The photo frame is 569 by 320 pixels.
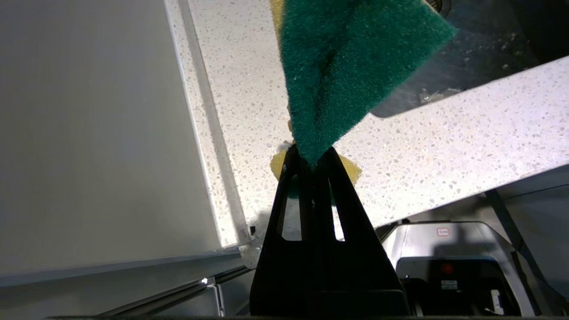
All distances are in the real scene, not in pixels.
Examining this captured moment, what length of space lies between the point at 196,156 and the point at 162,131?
54 mm

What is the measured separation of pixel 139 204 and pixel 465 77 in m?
0.566

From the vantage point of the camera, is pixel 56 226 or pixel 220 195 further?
pixel 220 195

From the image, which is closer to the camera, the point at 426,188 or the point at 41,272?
the point at 41,272

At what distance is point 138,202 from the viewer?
0.147 meters

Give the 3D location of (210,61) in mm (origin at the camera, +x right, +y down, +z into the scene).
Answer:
(-85, -118, 334)

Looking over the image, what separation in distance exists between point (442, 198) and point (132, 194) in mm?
255

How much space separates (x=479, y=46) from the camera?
524 millimetres

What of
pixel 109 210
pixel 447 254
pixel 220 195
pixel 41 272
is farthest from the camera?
pixel 447 254

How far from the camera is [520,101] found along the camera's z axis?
0.279 m

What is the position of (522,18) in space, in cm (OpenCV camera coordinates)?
(43.8, -26.8, 52.7)

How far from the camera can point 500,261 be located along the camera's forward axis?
2.497 feet

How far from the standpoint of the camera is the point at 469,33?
0.534 metres

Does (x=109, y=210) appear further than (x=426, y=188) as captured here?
No

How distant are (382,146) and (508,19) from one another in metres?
0.472

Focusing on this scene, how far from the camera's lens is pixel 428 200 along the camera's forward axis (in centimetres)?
26.8

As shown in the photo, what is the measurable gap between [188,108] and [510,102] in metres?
0.311

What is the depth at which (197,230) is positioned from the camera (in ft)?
0.671

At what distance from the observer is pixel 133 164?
0.504 ft

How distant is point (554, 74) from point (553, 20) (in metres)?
0.361

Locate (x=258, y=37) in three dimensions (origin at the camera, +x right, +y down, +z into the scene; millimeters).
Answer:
(-30, -147, 334)

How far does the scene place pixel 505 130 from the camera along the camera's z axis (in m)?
0.274

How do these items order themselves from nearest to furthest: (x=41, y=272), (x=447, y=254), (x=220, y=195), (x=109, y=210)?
(x=41, y=272) < (x=109, y=210) < (x=220, y=195) < (x=447, y=254)
